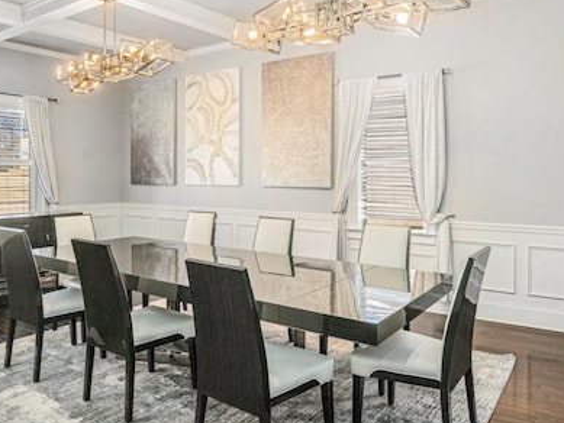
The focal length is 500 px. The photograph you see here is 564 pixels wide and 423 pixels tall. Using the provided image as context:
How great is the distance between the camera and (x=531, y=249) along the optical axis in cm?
412

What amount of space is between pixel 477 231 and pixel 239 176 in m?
2.88

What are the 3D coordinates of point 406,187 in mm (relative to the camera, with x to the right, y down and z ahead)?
(1227, -237, 4760)

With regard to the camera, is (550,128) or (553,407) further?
(550,128)

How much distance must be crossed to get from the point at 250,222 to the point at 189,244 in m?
1.60

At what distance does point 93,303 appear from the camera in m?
3.01

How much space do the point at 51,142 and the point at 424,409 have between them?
5.56 meters

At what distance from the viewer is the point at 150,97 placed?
6918mm

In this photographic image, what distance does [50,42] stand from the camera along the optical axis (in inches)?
238

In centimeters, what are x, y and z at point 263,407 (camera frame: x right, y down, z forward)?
(-7, 81, 214)

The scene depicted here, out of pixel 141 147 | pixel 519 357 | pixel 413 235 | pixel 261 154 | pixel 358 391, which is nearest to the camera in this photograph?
pixel 358 391

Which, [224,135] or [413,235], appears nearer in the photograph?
[413,235]

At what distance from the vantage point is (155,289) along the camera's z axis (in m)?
2.95

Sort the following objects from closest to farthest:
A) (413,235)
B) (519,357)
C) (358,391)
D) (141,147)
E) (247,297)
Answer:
(247,297)
(358,391)
(519,357)
(413,235)
(141,147)

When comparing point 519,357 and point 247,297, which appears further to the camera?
point 519,357

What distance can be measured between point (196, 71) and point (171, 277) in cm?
409

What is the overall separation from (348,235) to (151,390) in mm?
2557

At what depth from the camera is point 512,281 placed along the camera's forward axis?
4235 millimetres

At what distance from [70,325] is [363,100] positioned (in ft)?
10.7

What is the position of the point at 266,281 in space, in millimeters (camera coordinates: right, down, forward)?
(-83, 398, 2906)

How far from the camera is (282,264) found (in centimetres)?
346

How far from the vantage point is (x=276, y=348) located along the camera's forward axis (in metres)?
2.62

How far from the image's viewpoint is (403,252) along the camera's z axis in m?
3.61
